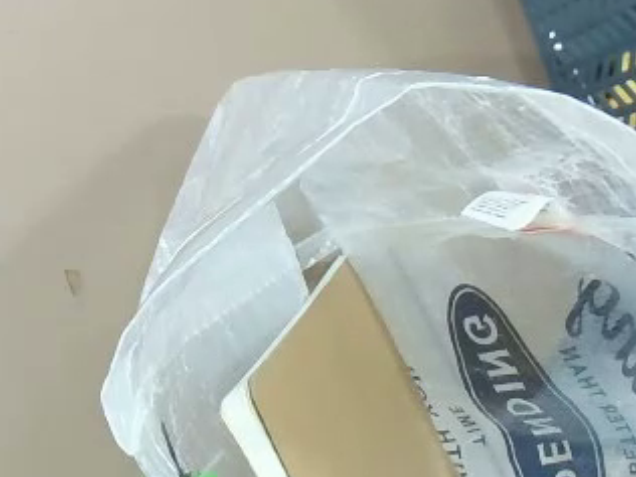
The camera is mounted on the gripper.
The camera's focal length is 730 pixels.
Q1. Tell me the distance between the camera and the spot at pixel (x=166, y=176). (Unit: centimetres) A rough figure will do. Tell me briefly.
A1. 35 cm.

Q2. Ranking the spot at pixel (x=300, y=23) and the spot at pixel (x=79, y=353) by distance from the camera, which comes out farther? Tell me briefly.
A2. The spot at pixel (x=300, y=23), I'd say.

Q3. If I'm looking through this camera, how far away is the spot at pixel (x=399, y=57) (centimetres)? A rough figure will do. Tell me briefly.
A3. 40 cm from the camera.

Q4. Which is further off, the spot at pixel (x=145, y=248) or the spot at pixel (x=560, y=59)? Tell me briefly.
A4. The spot at pixel (x=560, y=59) is farther.

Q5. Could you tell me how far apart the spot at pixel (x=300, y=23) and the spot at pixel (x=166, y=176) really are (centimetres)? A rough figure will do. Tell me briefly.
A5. That's roughly 11 cm.

